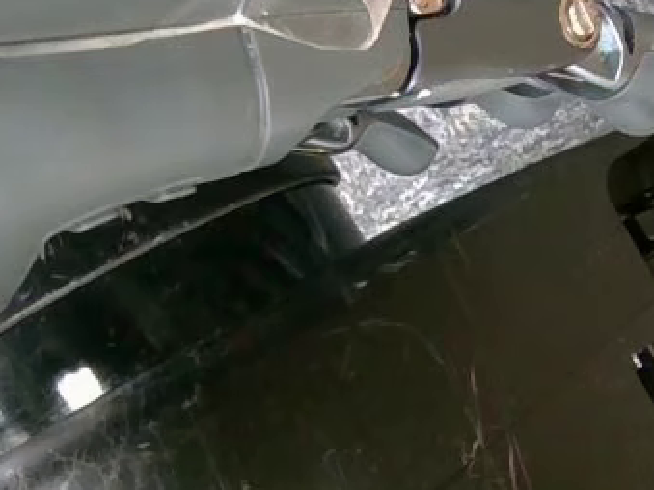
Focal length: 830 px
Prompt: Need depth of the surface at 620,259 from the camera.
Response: 206 millimeters

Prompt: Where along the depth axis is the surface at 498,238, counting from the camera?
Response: 190 millimeters

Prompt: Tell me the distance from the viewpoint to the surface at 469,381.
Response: 174 millimeters

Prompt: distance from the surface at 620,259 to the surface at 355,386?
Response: 84 millimeters

